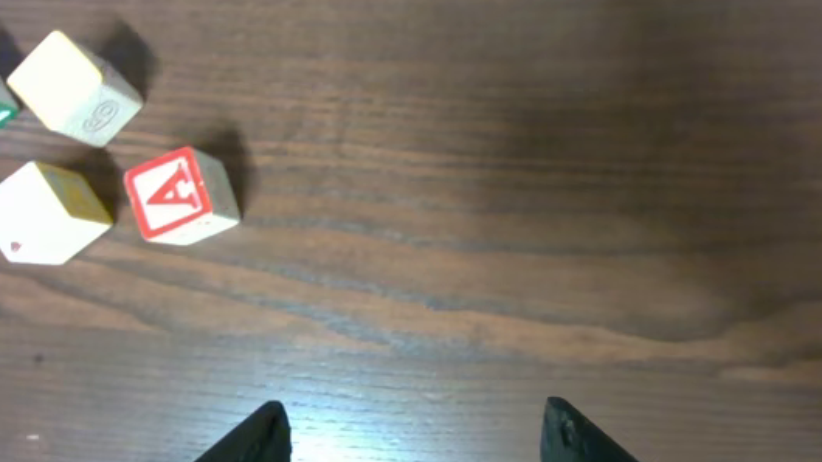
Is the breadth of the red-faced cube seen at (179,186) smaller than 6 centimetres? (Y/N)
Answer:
Y.
